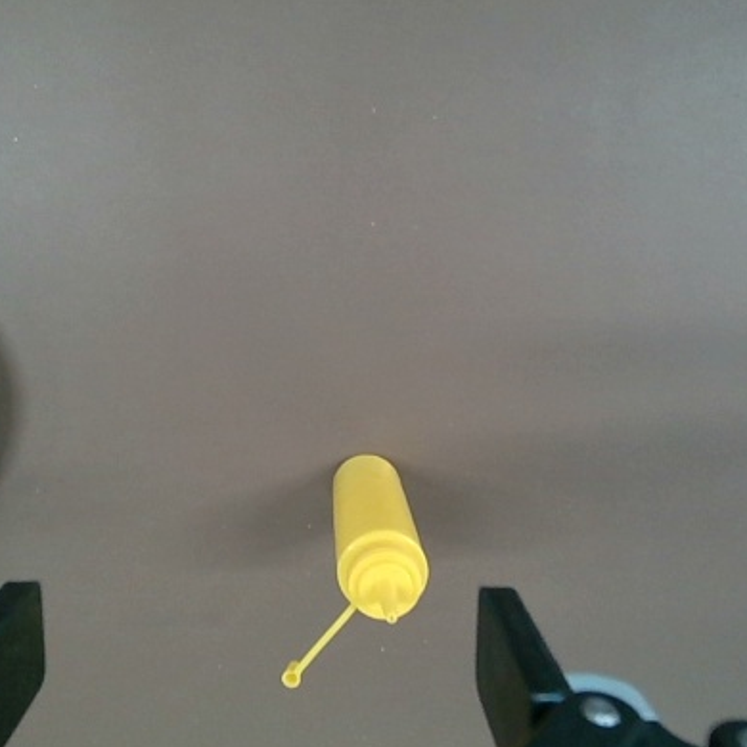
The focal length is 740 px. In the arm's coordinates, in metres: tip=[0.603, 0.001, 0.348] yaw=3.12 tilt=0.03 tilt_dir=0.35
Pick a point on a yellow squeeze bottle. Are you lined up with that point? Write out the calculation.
Yellow squeeze bottle: pixel (380, 558)
Going straight down, the gripper lands at: (307, 356)
Gap right in the picture: about 0.041 m
Gap up in the picture: about -0.084 m
Picture right, in the arm's axes = (cos(yaw), sin(yaw)) = (cos(3.12), sin(3.12)) = (-1.000, 0.022)
Picture up, in the arm's axes = (-sin(yaw), cos(yaw)) = (-0.022, -1.000)
Move = gap right * picture right + gap up * picture up = 0.041 * (-1.000, 0.022) + (-0.084) * (-0.022, -1.000) = (-0.039, 0.085) m
Goal = tip + move = (0.603, 0.001) + (-0.039, 0.085) = (0.564, 0.086) m
Distance to move = sqrt((-0.039)^2 + 0.085^2) = 0.094 m
Lined up (within 0.02 m)? 0.094 >= 0.02, so no
